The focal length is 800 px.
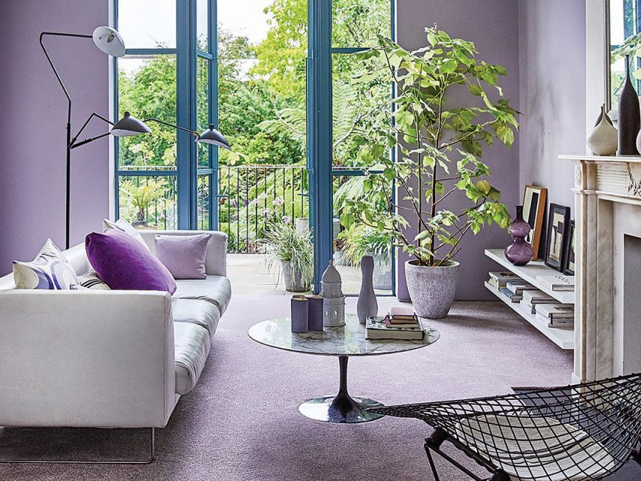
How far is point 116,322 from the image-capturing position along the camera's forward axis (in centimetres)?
294

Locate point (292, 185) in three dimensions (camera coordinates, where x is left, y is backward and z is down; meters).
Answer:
(0.29, -8.20, -0.57)

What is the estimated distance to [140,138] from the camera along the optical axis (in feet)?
20.3

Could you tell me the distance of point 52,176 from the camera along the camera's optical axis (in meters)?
6.10

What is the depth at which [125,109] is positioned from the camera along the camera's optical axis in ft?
20.3

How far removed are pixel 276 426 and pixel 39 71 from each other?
12.8 feet

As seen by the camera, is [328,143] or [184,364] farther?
[328,143]

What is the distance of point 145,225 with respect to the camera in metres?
6.26

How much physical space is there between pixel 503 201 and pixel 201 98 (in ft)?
8.19

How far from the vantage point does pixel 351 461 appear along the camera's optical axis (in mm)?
3014

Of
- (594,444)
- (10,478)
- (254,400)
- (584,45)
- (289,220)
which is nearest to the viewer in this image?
(594,444)

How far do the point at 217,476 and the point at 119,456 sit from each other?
0.43m

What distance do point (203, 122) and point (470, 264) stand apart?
239cm

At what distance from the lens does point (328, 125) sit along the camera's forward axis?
6.30 m

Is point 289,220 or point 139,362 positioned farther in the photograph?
point 289,220

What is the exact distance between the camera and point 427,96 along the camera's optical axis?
5678mm

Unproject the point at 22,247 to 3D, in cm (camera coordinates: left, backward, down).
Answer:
(228, -611, 5)

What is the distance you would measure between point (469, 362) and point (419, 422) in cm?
108

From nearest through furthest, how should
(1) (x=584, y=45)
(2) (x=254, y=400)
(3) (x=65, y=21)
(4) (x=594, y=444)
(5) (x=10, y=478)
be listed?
1. (4) (x=594, y=444)
2. (5) (x=10, y=478)
3. (2) (x=254, y=400)
4. (1) (x=584, y=45)
5. (3) (x=65, y=21)

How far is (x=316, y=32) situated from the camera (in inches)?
247

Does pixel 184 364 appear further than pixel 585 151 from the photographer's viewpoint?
No

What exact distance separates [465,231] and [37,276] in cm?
358

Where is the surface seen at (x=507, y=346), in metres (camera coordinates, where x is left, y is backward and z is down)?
(-1.13, -4.84, 0.64)
